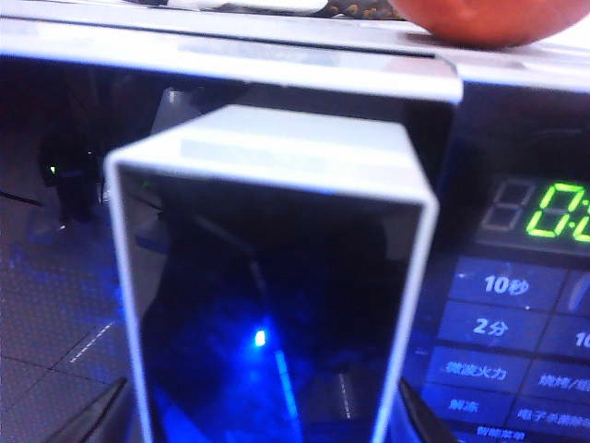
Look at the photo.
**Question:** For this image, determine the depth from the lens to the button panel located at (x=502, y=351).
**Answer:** around 12.2 centimeters

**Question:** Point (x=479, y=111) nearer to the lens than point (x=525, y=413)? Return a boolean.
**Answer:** true

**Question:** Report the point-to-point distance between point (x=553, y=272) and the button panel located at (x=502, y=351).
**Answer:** around 2.8 centimeters

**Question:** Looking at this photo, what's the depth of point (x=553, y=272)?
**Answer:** around 10.9 centimeters

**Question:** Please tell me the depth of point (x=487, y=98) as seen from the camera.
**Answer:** around 9.4 centimeters

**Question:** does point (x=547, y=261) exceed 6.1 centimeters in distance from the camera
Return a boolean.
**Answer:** true

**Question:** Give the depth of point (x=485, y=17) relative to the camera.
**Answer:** around 11.3 centimeters

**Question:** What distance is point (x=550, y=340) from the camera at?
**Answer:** around 11.7 centimeters

